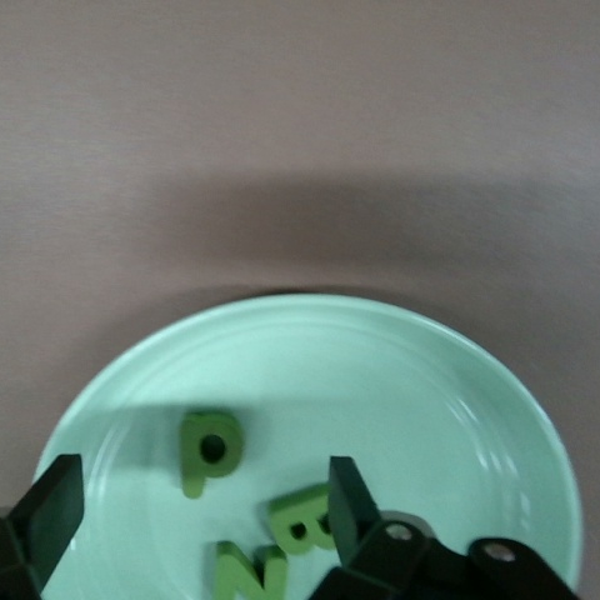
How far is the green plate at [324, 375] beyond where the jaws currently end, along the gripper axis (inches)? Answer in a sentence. Along the gripper's pointing direction, the green plate lies ahead of the fingertips by 0.9 in.
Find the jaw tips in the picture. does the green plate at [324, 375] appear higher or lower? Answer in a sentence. In the picture, the green plate at [324, 375] appears higher than the jaw tips.
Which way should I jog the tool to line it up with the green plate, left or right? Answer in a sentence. Horizontally, the green plate is offset from the gripper to the right.
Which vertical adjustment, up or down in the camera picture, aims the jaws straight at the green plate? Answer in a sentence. To be aimed dead at the green plate, I should move in my camera view up.
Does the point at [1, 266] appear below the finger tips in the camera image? No.
